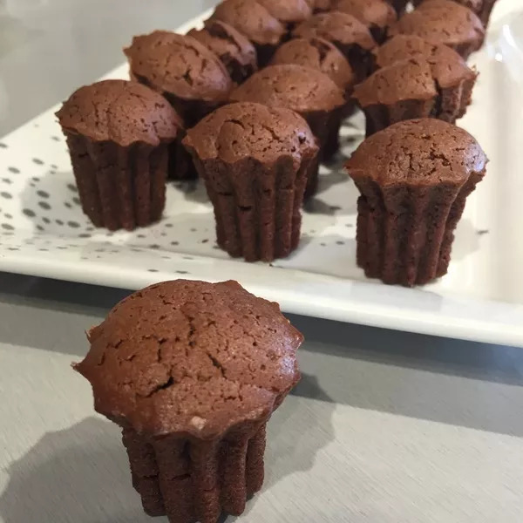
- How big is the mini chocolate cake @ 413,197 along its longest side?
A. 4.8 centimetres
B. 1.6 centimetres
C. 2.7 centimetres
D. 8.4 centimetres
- A
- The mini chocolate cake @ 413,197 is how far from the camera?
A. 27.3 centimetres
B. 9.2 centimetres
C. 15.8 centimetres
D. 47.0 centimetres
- A
